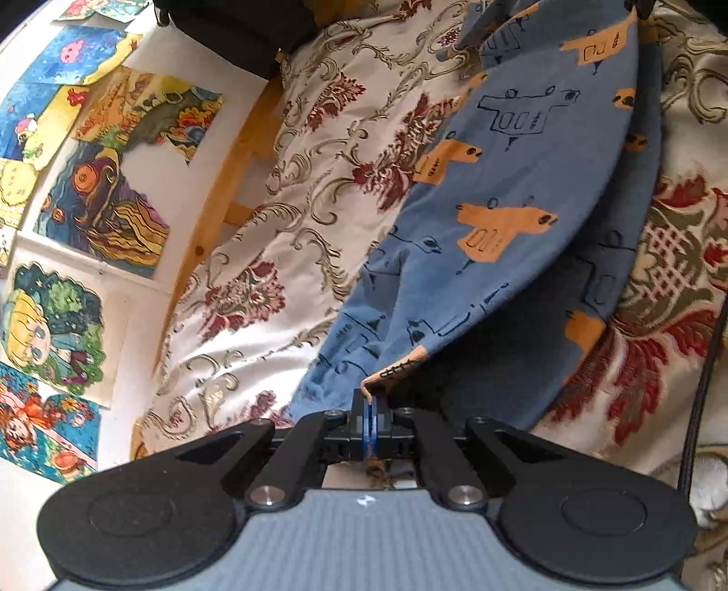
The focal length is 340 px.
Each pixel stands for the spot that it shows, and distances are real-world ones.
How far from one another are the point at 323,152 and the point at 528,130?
37.7 centimetres

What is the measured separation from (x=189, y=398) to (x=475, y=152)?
0.42 m

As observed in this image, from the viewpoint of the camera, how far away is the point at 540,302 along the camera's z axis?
0.525 ft

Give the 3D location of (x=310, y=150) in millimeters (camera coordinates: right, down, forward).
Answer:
(-90, -267, 496)

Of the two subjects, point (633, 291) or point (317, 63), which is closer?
point (633, 291)

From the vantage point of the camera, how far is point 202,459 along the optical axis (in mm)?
73

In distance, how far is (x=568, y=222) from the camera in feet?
0.46

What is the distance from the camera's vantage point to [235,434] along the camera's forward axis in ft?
0.28

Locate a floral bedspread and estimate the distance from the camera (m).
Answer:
[282, 214], 0.502 m

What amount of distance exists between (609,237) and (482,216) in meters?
0.09

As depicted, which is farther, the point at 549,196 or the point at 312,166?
the point at 312,166

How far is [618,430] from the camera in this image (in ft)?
0.33

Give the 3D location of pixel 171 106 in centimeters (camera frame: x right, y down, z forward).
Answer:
(-51.7, -55.3, 65.5)

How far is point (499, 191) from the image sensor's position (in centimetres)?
19.9

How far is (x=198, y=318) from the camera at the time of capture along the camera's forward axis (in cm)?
49.8

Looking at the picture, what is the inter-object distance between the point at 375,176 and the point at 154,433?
501 millimetres

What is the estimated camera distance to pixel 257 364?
1.197 feet

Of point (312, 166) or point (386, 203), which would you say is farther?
point (312, 166)
